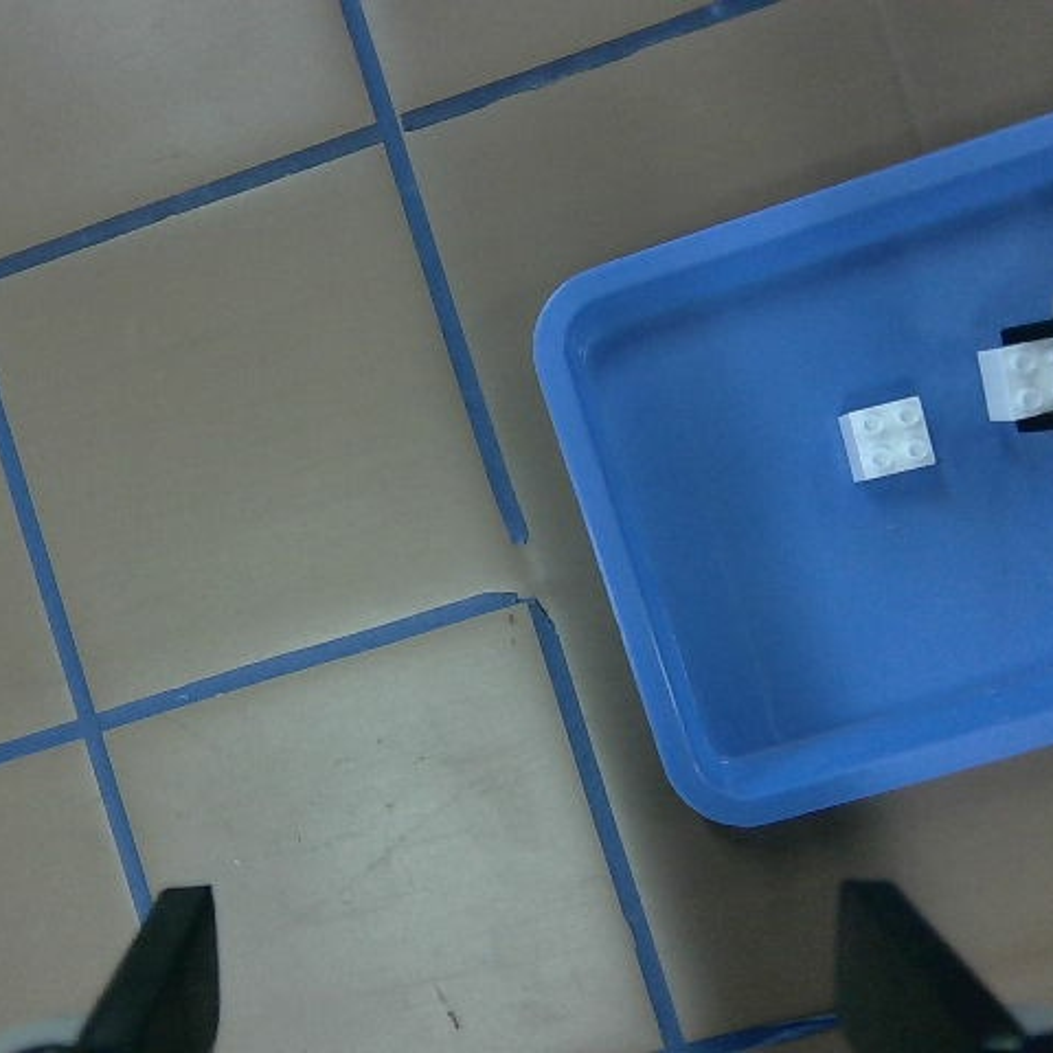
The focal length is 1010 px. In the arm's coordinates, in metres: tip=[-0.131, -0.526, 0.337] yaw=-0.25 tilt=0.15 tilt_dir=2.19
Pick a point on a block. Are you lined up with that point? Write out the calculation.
Block: at (882, 437)
Spot straight below the gripper: (557, 638)
Offset right in the image ≈ 0.149 m
Offset up in the image ≈ 0.096 m
Image right, in the arm's axes = (cos(yaw), sin(yaw)) = (cos(-0.25), sin(-0.25)) = (0.969, -0.247)
Image up, in the arm's axes = (-sin(yaw), cos(yaw)) = (0.247, 0.969)
Move = offset right × image right + offset up × image up = 0.149 × (0.969, -0.247) + 0.096 × (0.247, 0.969) = (0.168, 0.056) m
Target = tip + move = (-0.131, -0.526) + (0.168, 0.056) = (0.037, -0.470) m
Distance to move = √(0.168² + 0.056²) = 0.177 m
Lined up (within 0.02 m)? 0.177 ≥ 0.02, so no
